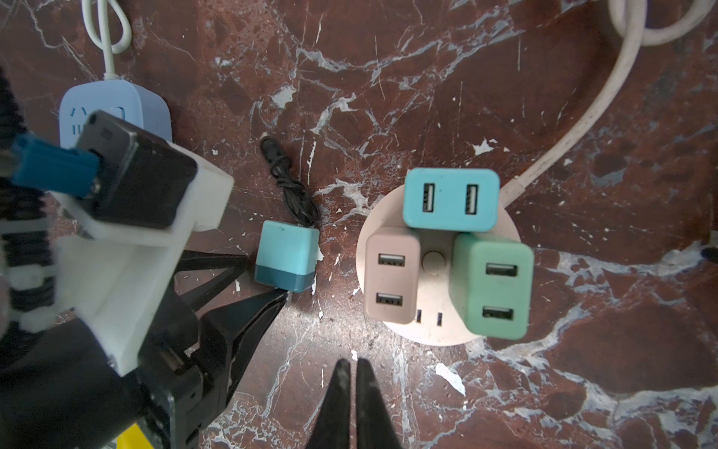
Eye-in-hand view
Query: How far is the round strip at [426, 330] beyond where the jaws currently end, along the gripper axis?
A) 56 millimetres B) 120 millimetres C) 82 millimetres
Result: A
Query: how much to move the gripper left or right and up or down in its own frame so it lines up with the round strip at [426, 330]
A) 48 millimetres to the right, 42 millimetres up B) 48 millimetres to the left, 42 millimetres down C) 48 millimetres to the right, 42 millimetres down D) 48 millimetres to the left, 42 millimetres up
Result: C
